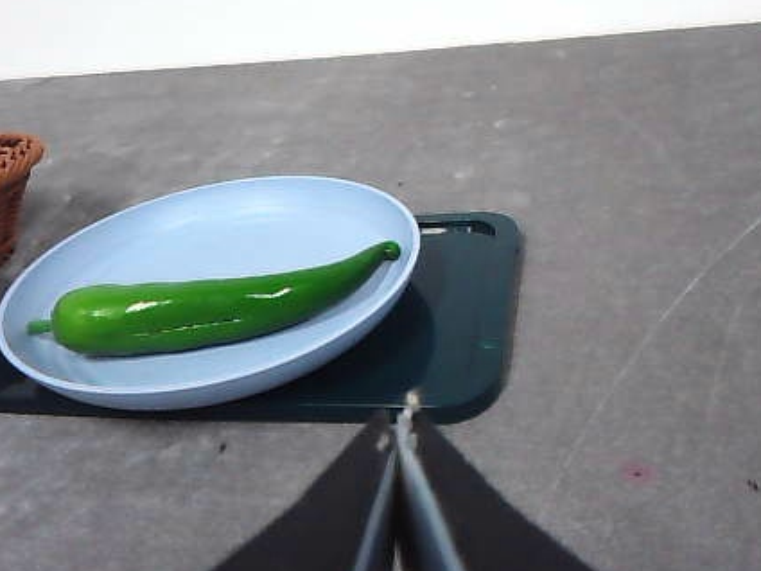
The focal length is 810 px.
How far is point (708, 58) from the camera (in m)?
0.631
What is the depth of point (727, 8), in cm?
69.3
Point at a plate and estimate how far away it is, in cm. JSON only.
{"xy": [259, 225], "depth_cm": 45.9}
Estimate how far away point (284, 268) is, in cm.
42.4
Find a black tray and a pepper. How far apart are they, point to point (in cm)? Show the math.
Black tray: pixel (442, 345), depth ≈ 35.7 cm
Pepper: pixel (158, 315), depth ≈ 35.5 cm
Offset in the image plane ≈ 12.5 cm
Depth offset = 35.7 - 35.5 = 0.2 cm
Total distance = √(offset in the image plane² + depth offset²) = √(12.5² + 0.2²) = 12.5 cm
